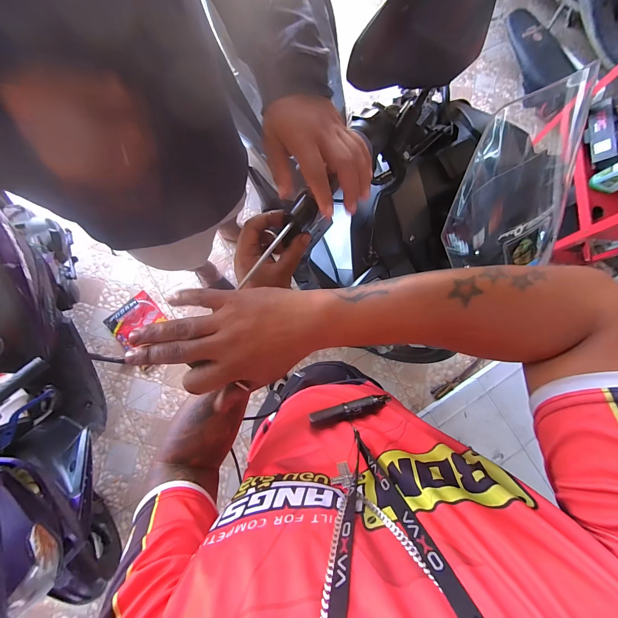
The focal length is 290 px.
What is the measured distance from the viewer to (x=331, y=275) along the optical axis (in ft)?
2.539

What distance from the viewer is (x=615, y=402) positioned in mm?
192

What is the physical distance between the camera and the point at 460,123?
55.2cm

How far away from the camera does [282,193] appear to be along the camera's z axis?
360 millimetres

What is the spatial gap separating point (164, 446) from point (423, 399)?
139.0cm

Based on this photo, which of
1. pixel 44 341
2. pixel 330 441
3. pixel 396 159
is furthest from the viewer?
pixel 44 341

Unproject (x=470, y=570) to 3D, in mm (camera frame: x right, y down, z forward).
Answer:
(103, 166, 183)

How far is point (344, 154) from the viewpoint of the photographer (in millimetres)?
315

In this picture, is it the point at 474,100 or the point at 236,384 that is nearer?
the point at 236,384

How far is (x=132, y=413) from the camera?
1.346 m

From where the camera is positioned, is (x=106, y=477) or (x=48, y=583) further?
(x=106, y=477)

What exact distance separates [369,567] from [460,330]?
19.0 cm

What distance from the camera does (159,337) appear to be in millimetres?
255

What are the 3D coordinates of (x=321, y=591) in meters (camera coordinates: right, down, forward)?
(0.008, 0.192, 0.196)

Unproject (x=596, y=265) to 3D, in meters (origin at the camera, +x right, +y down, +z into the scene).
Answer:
(1.746, -0.263, 1.743)

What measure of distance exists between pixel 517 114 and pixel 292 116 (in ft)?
5.364

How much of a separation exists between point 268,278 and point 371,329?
0.145m

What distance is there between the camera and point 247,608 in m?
0.193

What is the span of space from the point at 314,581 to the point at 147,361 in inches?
8.37

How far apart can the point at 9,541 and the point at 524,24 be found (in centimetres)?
319.3

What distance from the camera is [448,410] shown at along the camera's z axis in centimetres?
141.9

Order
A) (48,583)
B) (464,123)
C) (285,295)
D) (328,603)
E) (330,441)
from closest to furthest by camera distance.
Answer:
1. (328,603)
2. (285,295)
3. (330,441)
4. (464,123)
5. (48,583)

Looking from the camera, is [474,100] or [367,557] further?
[474,100]
